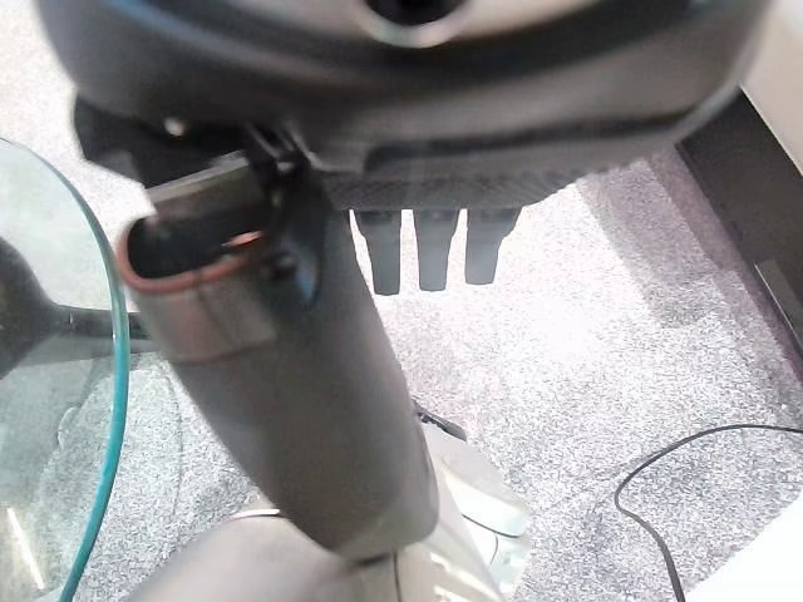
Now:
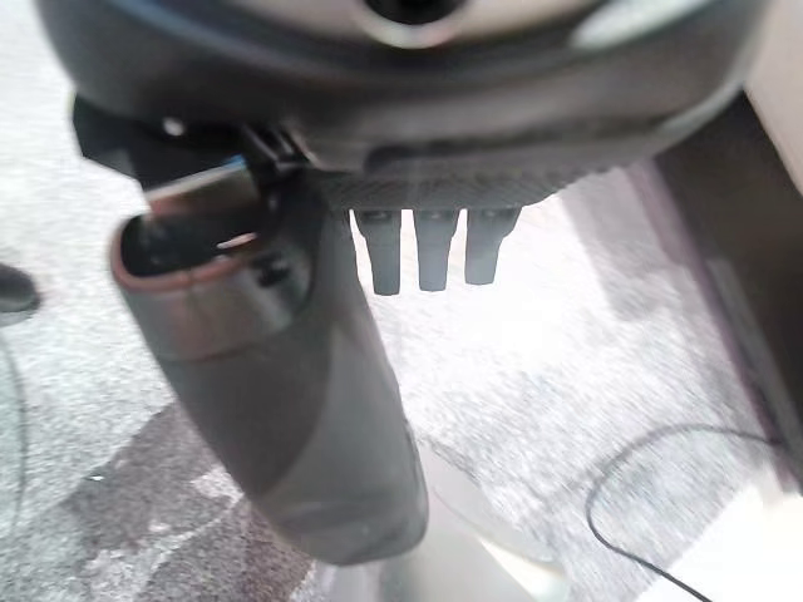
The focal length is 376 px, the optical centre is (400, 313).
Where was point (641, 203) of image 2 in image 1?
[680, 211]
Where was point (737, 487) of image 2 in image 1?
[797, 483]
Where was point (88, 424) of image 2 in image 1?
hidden
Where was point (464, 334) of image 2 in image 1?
[509, 346]
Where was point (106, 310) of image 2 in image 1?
hidden
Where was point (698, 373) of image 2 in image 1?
[750, 373]
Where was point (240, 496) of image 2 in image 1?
hidden
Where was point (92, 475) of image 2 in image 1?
hidden
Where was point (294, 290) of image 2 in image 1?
on the gripper
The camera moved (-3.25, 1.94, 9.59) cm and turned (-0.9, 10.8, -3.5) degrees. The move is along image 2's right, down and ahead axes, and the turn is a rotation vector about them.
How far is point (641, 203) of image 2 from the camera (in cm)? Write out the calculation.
In image 1: (680, 211)
Lens distortion: small
Corrected for the turn = (680, 211) rotated by (0.9, -10.8, 3.5) degrees = (588, 230)
Disparity in x = 588 - 641 = -53 px
Pixels from centre = 588 - 400 = 188 px
Depth = (focal length × move right - pixels from centre × move ahead) / disparity = (376 × (-3.25) - 188 × 9.59) / (-53) = (-1222 - 1802.92) / (-53) = -3024.92 / (-53) = 57.1 cm
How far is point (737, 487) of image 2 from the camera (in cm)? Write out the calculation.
In image 1: (797, 483)
Lens distortion: too large to triangulate
Estimated depth ≈ 51.7 cm
